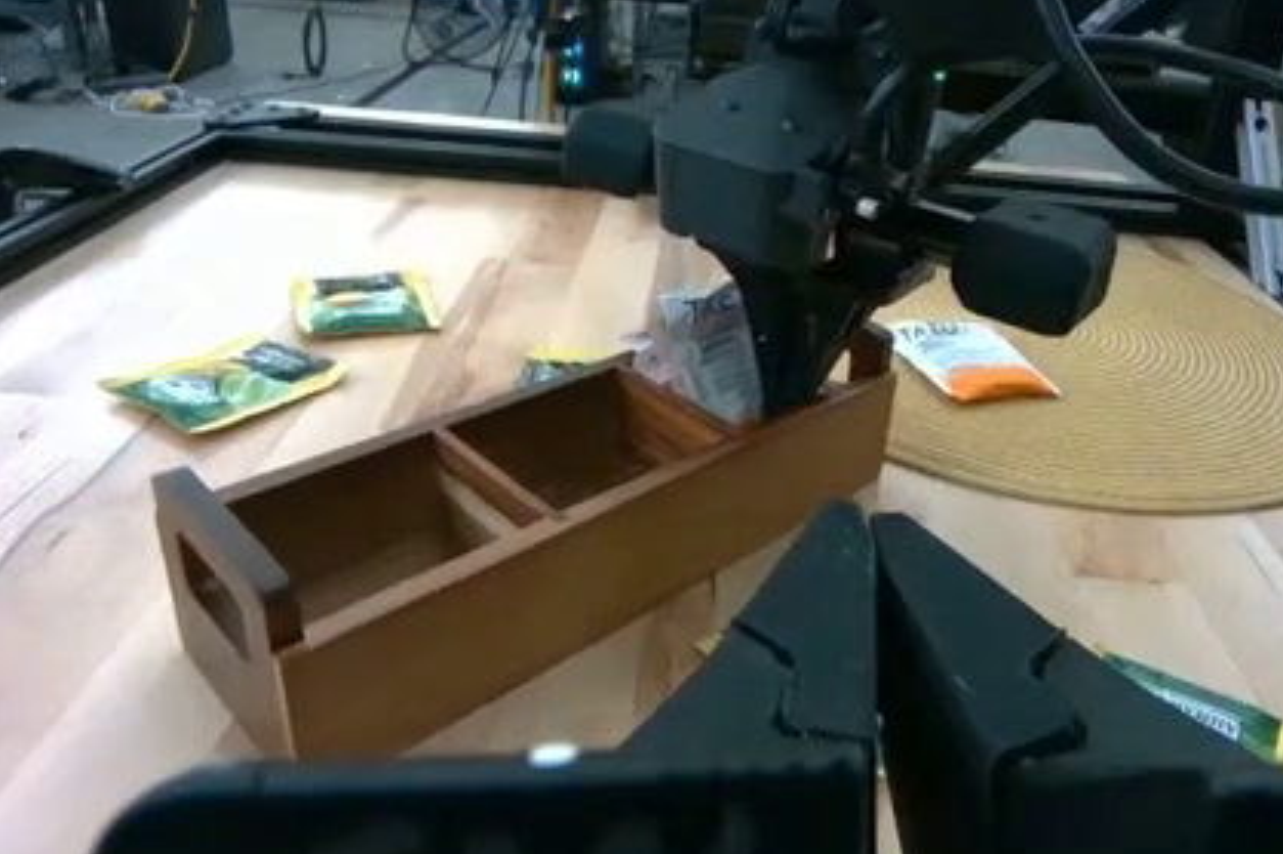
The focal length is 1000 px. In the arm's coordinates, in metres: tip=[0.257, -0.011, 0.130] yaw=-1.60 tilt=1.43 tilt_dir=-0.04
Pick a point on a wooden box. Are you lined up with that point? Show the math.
Wooden box: pixel (520, 520)
Spot straight below the gripper: below the picture
Gap right in the picture ≈ -0.081 m
Gap up in the picture ≈ 0.158 m
Picture right, in the arm's axes = (cos(yaw), sin(yaw)) = (cos(-1.60), sin(-1.60)) = (-0.029, -1.000)
Picture up, in the arm's axes = (-sin(yaw), cos(yaw)) = (1.000, -0.029)
Move = gap right × picture right + gap up × picture up = -0.081 × (-0.029, -1.000) + 0.158 × (1.000, -0.029) = (0.160, 0.076) m
Target = tip + move = (0.257, -0.011) + (0.160, 0.076) = (0.417, 0.065) m
Length of the move = √(0.160² + 0.076²) = 0.177 m
Lined up (within 0.02 m)? 0.177 ≥ 0.02, so no
